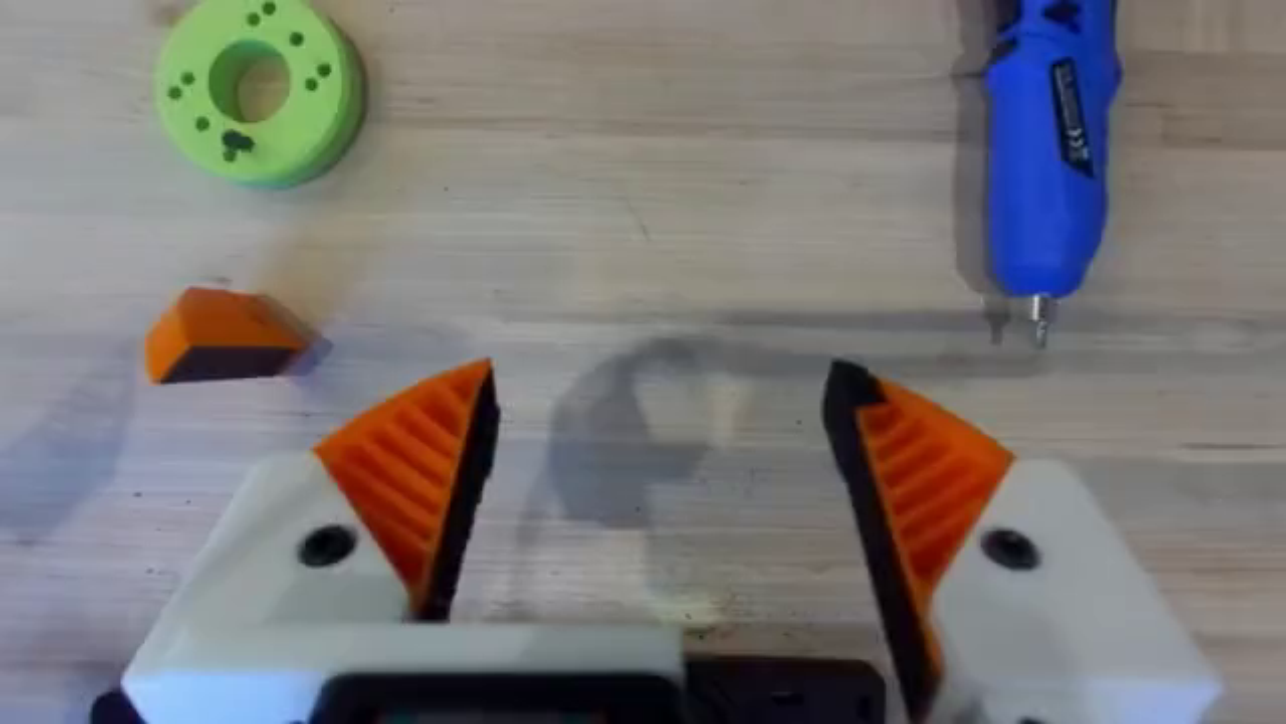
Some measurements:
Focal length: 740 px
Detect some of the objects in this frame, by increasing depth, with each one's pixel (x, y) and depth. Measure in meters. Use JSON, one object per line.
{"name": "orange plastic block", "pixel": [207, 334], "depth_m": 0.278}
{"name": "blue electric screwdriver", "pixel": [1053, 73], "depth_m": 0.304}
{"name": "green round disc", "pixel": [201, 63], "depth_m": 0.333}

